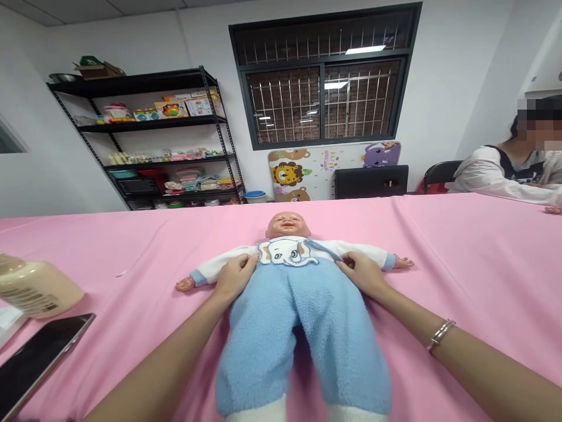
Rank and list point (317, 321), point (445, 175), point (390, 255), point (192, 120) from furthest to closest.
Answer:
point (192, 120) > point (445, 175) > point (390, 255) > point (317, 321)

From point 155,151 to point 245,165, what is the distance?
1.113 meters

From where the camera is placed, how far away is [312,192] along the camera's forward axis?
241.1 centimetres

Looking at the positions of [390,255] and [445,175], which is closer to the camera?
[390,255]

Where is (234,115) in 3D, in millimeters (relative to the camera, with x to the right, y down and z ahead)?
(-495, -1368, 2015)

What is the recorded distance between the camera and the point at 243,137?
211.6 cm

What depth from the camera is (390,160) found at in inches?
92.40

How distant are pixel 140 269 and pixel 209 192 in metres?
2.079

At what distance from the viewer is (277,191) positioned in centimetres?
239.1

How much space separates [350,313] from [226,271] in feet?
0.700

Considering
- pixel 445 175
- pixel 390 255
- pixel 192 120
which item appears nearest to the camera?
pixel 390 255

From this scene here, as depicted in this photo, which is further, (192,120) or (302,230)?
(192,120)

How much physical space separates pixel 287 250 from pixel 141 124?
2638 mm

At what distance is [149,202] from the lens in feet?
8.374

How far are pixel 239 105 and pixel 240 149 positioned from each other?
0.548 meters

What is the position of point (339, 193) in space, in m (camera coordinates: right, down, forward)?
(0.740, -0.300, 2.369)

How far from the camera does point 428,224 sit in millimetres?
566

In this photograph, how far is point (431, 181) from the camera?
1.288 m

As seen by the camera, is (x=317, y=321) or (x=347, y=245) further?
(x=347, y=245)

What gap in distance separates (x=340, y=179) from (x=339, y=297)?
2134mm

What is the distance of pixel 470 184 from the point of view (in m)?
0.902

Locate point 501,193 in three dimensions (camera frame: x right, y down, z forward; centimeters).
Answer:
(92.0, -9.6, 77.3)

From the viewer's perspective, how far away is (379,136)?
2295 millimetres
